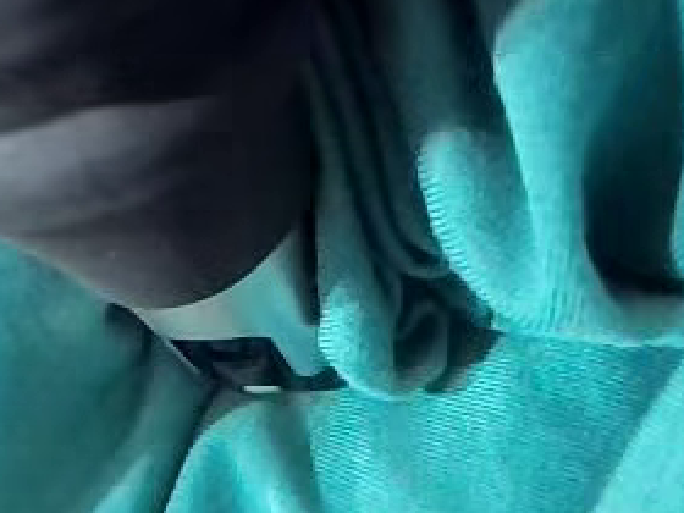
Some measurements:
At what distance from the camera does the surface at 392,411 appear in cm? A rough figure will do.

9 cm

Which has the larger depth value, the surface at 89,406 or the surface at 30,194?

The surface at 89,406

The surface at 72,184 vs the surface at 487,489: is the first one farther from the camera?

No

